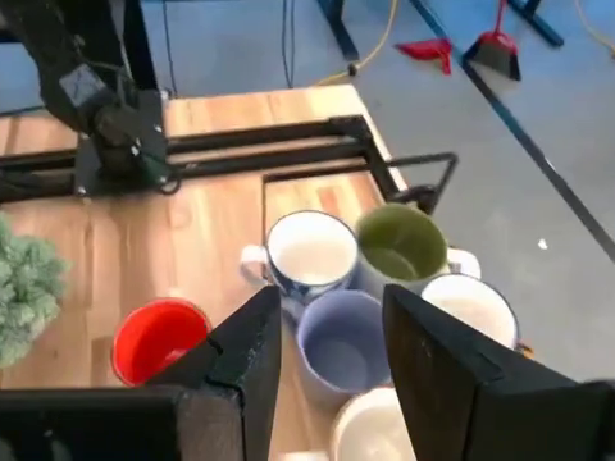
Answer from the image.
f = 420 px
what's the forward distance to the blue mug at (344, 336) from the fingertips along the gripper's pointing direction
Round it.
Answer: 24 centimeters.
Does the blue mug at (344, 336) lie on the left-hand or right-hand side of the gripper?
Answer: Right.
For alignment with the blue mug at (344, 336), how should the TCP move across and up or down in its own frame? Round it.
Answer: Right 3 centimeters, down 17 centimeters.
